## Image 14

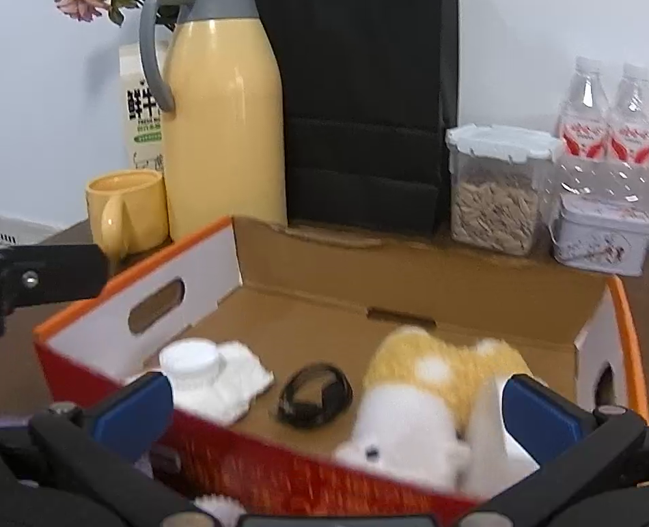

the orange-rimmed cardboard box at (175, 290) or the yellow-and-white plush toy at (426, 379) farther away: the orange-rimmed cardboard box
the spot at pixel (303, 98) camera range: 605 millimeters
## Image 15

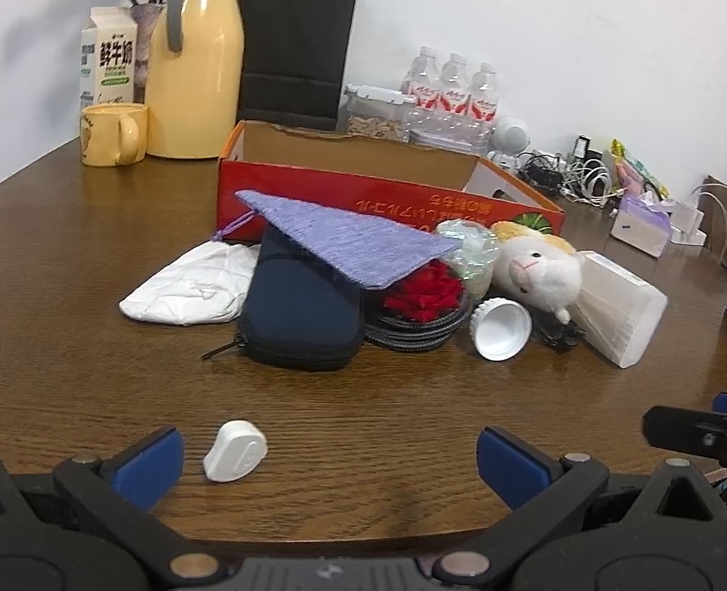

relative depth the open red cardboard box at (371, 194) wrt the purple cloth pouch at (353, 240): 76 millimeters
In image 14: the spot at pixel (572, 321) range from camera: 357 millimeters
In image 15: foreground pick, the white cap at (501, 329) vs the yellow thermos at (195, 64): the white cap
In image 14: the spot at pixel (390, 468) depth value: 211 millimeters
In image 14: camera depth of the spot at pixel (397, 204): 595 millimeters
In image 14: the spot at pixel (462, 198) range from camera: 548 millimeters
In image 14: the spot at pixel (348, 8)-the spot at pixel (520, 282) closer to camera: the spot at pixel (520, 282)
